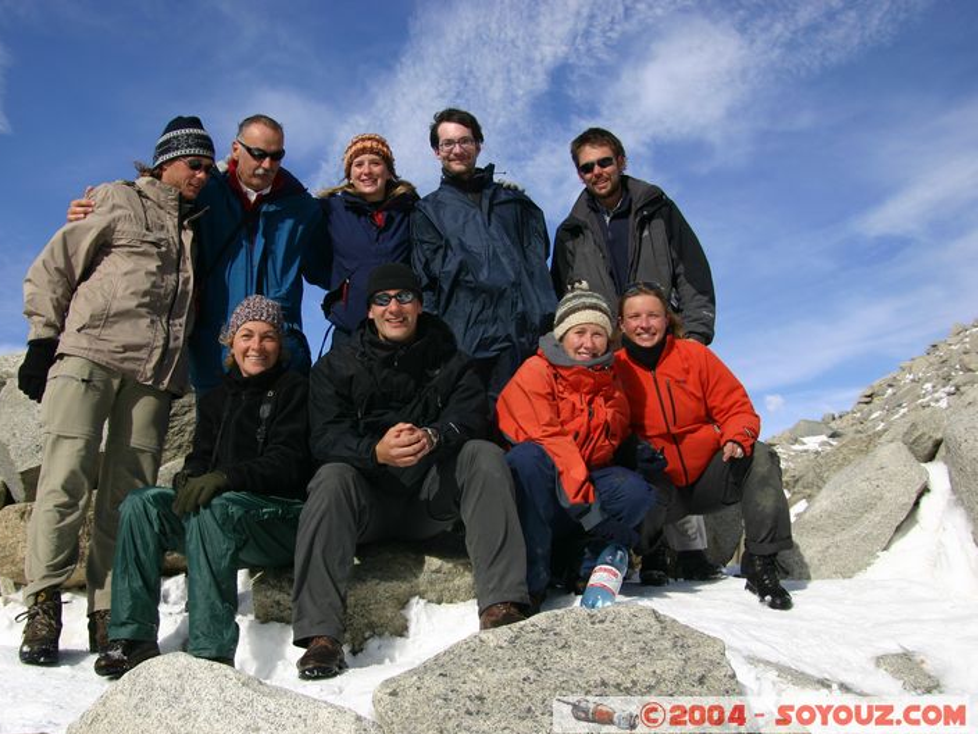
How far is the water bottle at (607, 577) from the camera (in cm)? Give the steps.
Endpoints: (616, 545), (594, 609)
Real span ≈ 41.3 cm
Span in the image = √((616 − 594)² + (609 − 545)²) = 68 px
Focal length ≈ 810 px
Depth = focal length × real span / span in the image = 810 × 41.3 / 68 = 492.0 cm
